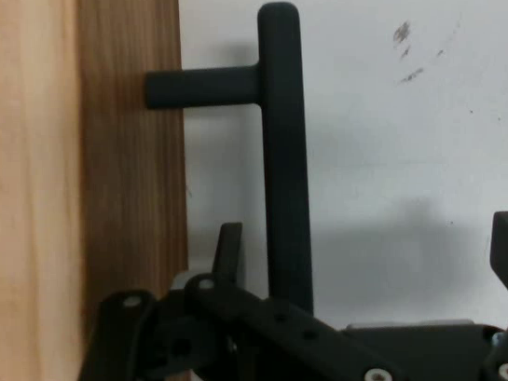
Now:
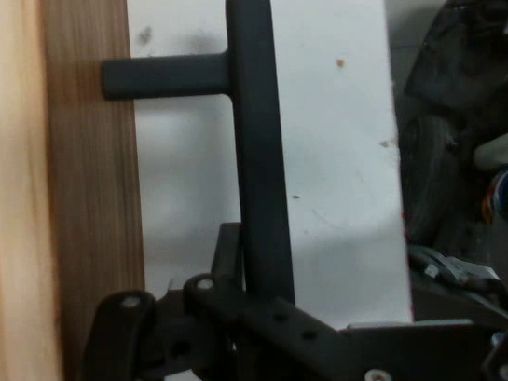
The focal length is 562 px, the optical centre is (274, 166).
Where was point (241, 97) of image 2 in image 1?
moved
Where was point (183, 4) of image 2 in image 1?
[442, 4]
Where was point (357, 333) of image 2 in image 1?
on the gripper
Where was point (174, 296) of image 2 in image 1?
on the gripper
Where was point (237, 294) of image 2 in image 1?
on the gripper
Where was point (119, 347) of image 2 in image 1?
on the gripper
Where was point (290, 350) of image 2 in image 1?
on the gripper
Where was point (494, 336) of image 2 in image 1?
on the gripper
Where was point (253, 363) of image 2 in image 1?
on the gripper
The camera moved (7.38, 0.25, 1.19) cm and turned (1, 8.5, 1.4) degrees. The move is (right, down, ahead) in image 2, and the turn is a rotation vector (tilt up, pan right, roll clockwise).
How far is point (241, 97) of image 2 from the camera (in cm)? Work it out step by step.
In image 1: it moved, so can't triangulate
Depth ≈ 17.4 cm
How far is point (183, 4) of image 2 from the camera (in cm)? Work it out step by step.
In image 1: (442, 4)
Lens distortion: small
Corrected for the turn = (442, 4) rotated by (-1, -8.5, -1.4) degrees = (350, 17)
Parallax in x = 350 - 183 = 167 px
Pixels from centre = 350 - 274 = 76 px
Depth = (focal length × move right - pixels from centre × move ahead) / parallax = (562 × 7.38 - 76 × 1.19) / 167 = (4147.56 - 90.44) / 167 = 4057.12 / 167 = 24.3 cm
